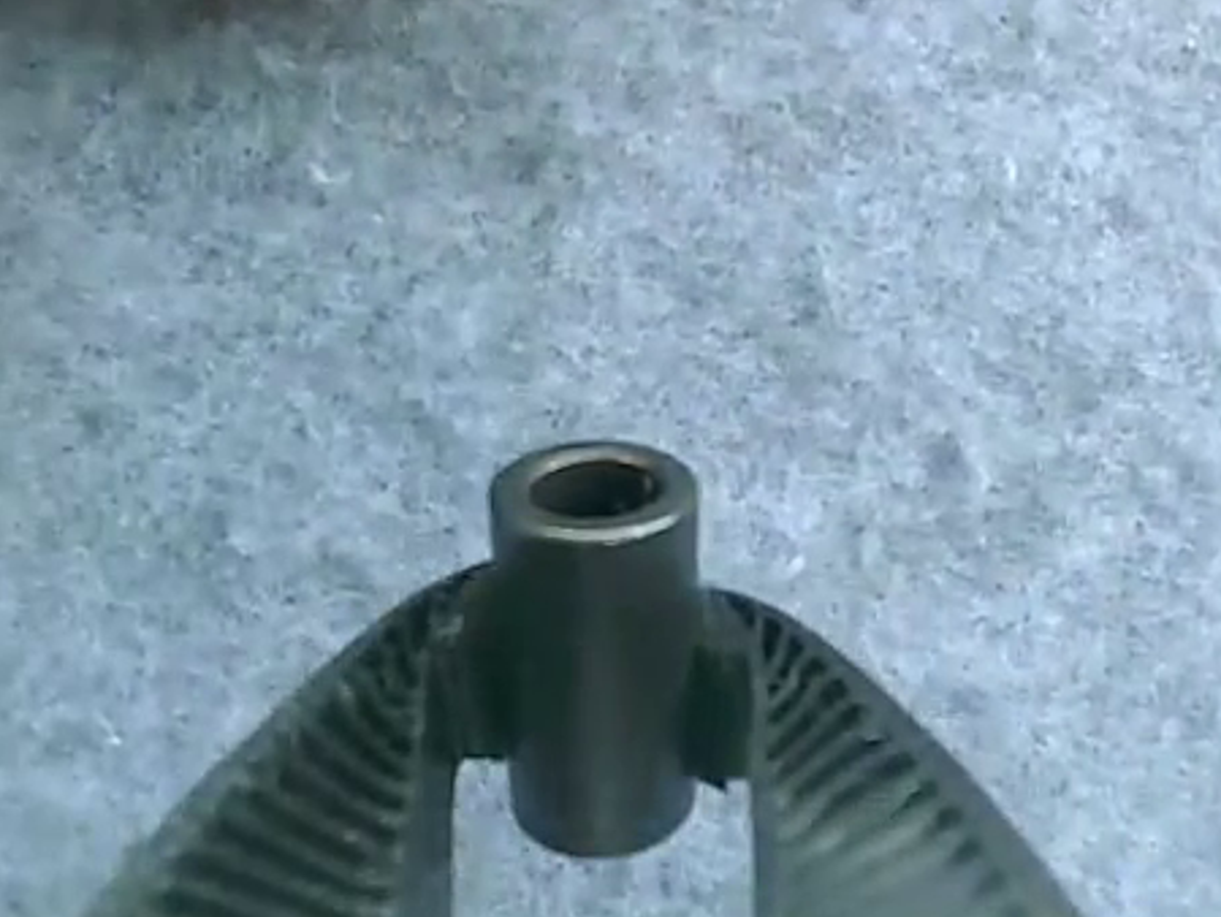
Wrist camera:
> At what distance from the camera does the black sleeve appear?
102 mm
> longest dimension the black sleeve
39 mm
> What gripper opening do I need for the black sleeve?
20 mm
